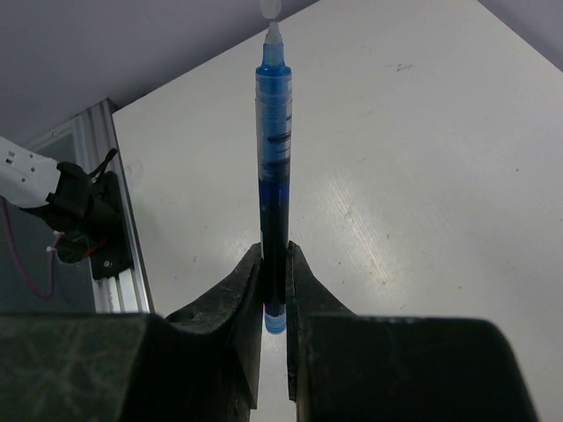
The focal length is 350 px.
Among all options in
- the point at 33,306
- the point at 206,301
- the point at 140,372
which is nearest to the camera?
the point at 140,372

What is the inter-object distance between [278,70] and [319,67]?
58.6 centimetres

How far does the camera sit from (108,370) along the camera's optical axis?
3.2cm

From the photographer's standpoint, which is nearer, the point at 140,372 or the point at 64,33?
the point at 140,372

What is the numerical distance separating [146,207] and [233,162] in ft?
0.57

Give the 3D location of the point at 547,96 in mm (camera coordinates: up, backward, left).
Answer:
(163, -492, -373)

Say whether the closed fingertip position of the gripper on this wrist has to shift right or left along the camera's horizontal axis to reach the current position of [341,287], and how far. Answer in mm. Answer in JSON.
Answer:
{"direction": "right", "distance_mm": 77}

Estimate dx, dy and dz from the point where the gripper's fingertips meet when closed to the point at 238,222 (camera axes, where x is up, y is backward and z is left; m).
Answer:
(-0.003, -0.392, 0.072)

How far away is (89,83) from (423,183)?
66.6 centimetres

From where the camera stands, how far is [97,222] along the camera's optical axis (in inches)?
21.62

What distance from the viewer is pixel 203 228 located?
55.5 cm

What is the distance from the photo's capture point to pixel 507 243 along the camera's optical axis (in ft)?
1.41

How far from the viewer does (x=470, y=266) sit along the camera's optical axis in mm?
432

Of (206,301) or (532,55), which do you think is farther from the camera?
(532,55)

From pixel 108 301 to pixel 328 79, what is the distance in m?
0.52

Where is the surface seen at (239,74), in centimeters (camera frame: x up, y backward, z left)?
(26.2, -66.8, 9.4)

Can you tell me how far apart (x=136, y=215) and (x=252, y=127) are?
0.25m

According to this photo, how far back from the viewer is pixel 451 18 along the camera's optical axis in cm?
59.0

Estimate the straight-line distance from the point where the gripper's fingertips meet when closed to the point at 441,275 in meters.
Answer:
0.36

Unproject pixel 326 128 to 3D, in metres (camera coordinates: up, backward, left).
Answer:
(0.132, -0.567, -0.063)

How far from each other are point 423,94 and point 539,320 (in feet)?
1.16

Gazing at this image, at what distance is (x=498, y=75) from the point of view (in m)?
0.53

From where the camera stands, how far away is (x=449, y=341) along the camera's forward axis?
3.3 cm

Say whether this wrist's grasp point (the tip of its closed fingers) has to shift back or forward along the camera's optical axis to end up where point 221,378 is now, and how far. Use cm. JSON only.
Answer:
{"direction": "back", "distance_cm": 9.2}

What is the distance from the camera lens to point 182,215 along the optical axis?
0.57 metres

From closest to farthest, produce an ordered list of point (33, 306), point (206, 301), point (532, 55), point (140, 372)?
point (140, 372) < point (206, 301) < point (532, 55) < point (33, 306)
